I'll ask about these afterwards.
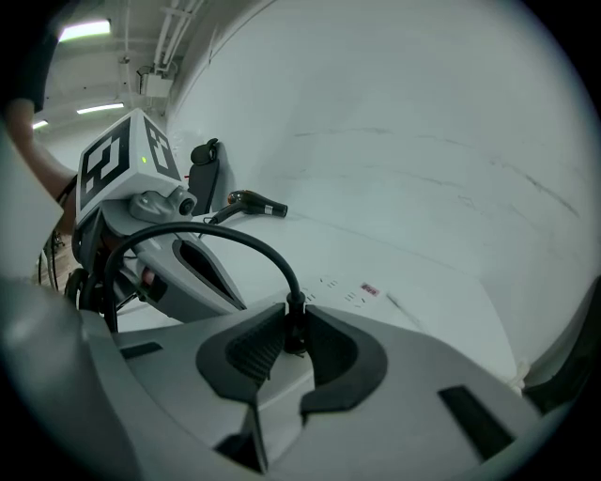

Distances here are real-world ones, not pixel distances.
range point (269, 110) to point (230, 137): 0.380 metres
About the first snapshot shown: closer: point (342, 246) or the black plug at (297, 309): the black plug at (297, 309)
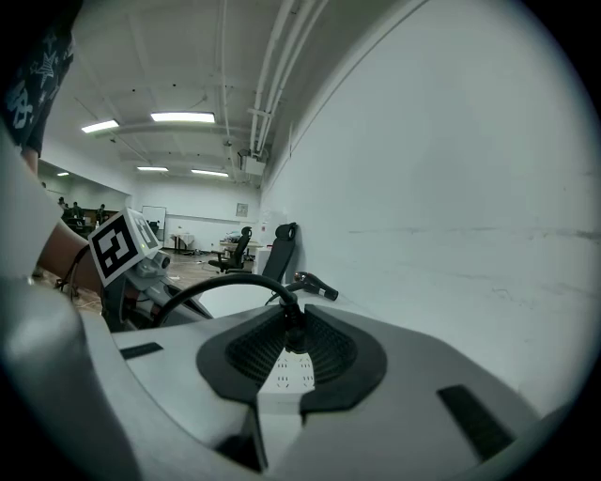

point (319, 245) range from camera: 0.894 metres
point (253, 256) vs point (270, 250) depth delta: 3.056 metres
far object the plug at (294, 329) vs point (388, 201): point (388, 201)
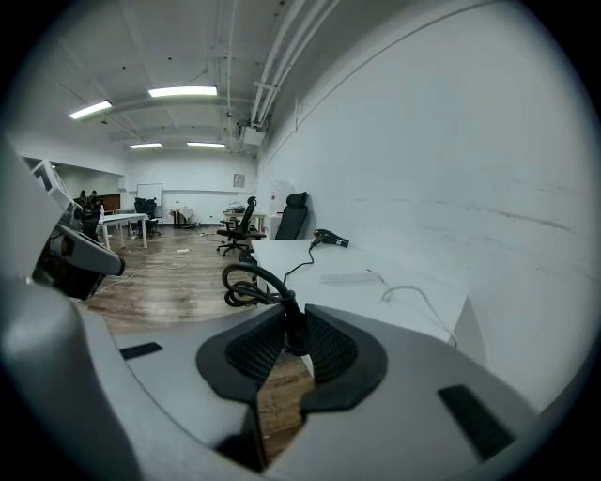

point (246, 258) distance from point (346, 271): 1.202 metres
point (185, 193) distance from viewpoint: 4.530 metres
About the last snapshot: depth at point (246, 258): 1.424 metres
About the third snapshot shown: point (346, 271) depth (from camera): 0.449 metres
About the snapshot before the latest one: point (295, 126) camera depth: 1.737 metres
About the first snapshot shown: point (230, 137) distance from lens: 0.733 metres
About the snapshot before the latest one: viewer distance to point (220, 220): 4.796 metres
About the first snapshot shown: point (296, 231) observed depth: 0.405 metres
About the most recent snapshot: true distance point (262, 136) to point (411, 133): 4.007 metres
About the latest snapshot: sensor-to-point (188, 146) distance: 3.961 metres
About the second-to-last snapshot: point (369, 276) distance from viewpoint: 0.497 metres
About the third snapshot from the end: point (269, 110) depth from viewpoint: 0.501 metres
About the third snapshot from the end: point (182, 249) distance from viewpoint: 0.107 metres
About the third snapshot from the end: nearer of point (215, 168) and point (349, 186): point (349, 186)
